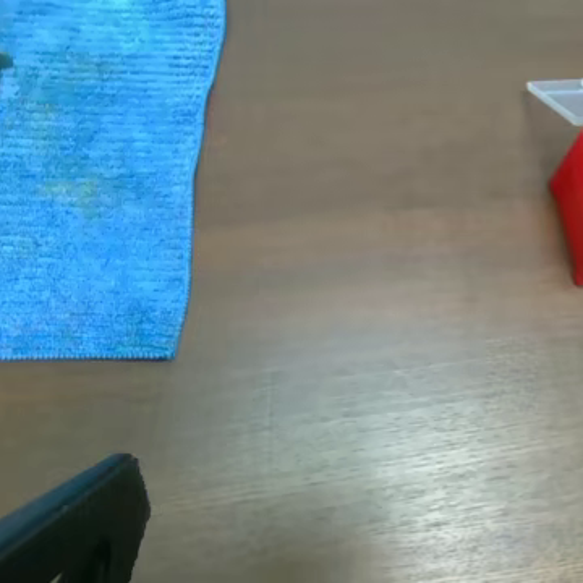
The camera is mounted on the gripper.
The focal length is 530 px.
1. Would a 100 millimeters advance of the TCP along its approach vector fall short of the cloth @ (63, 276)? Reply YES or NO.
YES
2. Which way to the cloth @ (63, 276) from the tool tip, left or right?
left
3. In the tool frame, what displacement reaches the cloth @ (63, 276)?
left by 201 millimeters, down by 58 millimeters and forward by 206 millimeters
